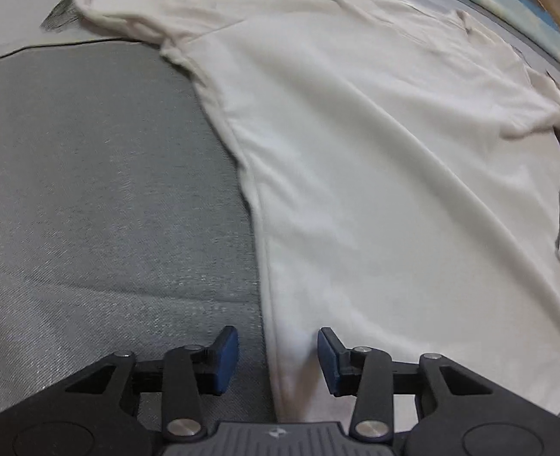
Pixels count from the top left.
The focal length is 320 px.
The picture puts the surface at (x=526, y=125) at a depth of 27.8 cm.
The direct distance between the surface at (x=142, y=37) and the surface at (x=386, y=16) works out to 26.8 cm.
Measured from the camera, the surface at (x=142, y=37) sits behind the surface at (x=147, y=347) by 6.7 cm.
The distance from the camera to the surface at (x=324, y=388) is 16.1 cm.
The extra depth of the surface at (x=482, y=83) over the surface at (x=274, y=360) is 14.1 cm.
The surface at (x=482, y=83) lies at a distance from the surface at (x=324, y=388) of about 37.3 cm.
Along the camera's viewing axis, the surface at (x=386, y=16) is 30.3 cm out.
